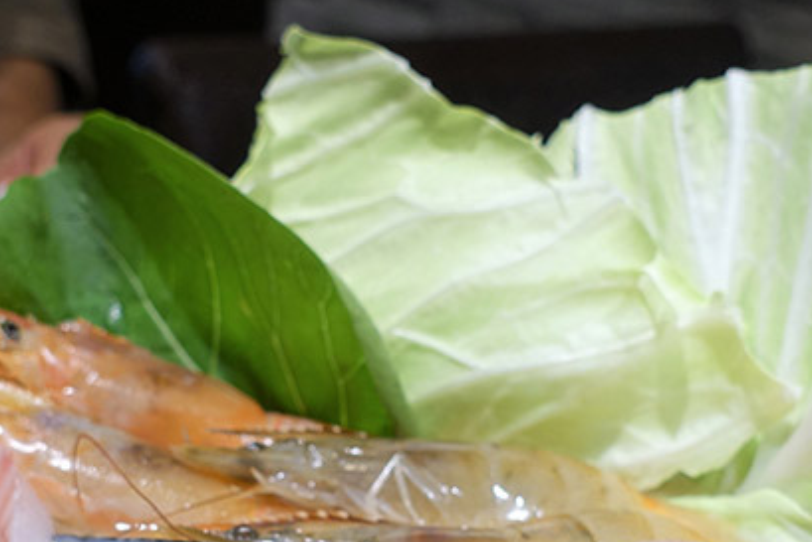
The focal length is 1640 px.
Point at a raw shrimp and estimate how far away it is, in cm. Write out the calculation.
Location: (423, 481)
Edges: (181, 453), (681, 529)
Apparent size = √((681 − 181)² + (529 − 453)²) = 506 px
True size ≈ 9.7 cm
Distance from the camera = focal length × true size / apparent size = 1640 × 9.7 / 506 = 31.4 cm
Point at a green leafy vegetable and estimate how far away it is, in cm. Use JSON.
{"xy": [672, 265], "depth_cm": 33.5}
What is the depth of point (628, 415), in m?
0.323
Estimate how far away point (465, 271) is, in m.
0.329
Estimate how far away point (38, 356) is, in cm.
32.4
